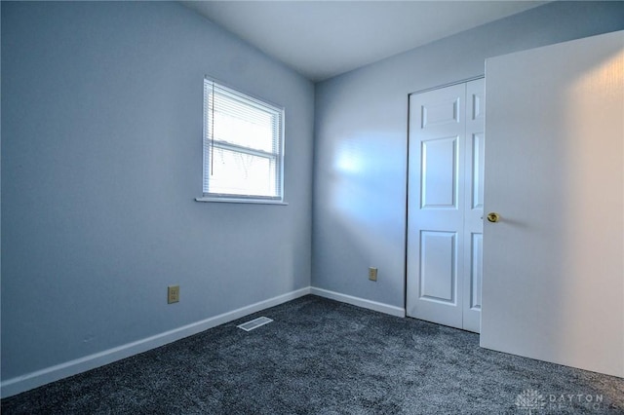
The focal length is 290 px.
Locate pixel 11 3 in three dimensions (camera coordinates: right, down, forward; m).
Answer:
(-1.40, -0.95, 1.37)

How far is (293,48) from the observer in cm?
253

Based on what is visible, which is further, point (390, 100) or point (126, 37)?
point (390, 100)

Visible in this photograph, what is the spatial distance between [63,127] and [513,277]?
2671 millimetres

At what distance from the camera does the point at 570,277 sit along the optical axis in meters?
1.66

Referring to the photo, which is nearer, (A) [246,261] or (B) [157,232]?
(B) [157,232]

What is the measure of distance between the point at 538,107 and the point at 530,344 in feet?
4.65

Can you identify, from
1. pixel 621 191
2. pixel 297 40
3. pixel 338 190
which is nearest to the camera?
pixel 621 191

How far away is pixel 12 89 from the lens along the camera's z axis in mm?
1366

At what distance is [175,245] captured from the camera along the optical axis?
200 centimetres

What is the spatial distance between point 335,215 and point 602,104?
2.03 metres

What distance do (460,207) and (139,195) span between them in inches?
88.9

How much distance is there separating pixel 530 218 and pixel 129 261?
7.96 feet

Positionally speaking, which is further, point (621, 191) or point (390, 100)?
point (390, 100)

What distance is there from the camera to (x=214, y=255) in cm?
223

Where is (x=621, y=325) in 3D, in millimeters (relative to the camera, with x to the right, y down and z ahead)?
(1626, 622, 1545)

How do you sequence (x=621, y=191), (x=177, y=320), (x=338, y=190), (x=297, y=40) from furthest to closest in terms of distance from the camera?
1. (x=338, y=190)
2. (x=297, y=40)
3. (x=177, y=320)
4. (x=621, y=191)

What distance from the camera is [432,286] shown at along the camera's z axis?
7.89 ft

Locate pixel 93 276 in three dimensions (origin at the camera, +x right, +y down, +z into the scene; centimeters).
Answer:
(-121, 38, 163)

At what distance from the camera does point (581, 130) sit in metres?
1.64

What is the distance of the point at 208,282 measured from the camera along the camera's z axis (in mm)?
2197

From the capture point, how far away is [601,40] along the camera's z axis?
1605 mm

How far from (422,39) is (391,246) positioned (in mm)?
1737
